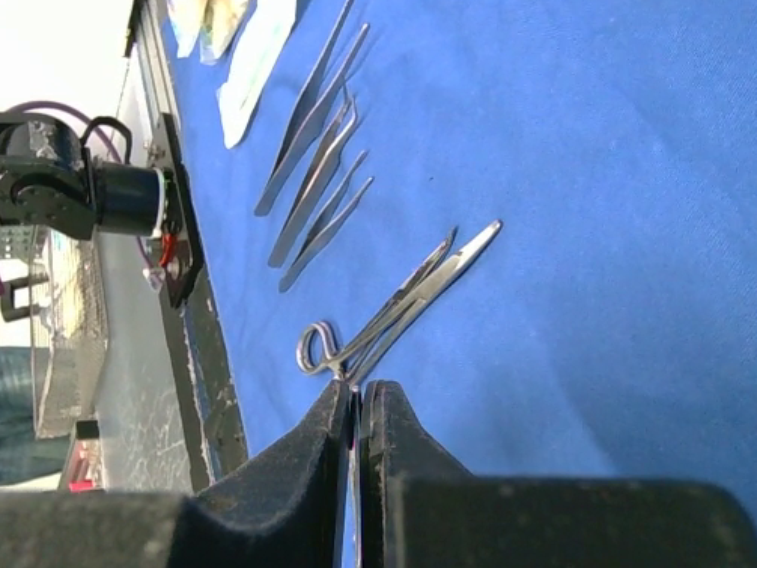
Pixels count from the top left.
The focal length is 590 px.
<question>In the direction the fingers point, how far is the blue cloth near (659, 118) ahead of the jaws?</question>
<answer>~55 mm</answer>
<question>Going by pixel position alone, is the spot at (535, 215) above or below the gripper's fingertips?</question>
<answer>above</answer>
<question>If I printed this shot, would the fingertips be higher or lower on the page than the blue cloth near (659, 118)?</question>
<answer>lower</answer>
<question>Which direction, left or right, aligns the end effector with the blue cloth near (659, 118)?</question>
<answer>right</answer>
